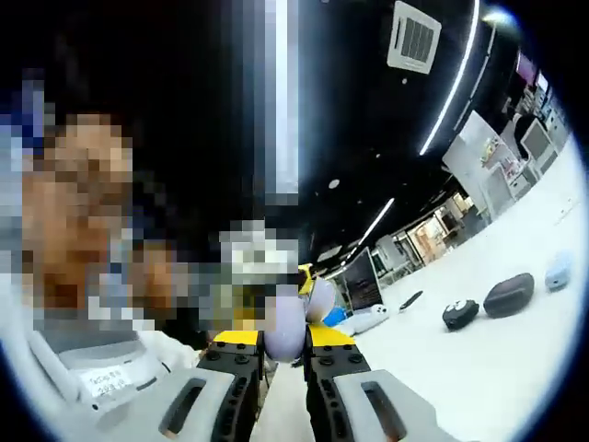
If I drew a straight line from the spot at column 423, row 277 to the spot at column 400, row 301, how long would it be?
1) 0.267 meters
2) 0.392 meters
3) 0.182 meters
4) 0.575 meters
1) 0.267 meters
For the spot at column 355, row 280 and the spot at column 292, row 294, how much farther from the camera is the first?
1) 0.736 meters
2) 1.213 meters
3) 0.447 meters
1) 0.736 meters
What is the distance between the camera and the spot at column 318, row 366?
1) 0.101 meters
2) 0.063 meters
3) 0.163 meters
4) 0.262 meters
2) 0.063 meters
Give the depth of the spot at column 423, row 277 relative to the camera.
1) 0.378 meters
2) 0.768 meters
2) 0.768 meters
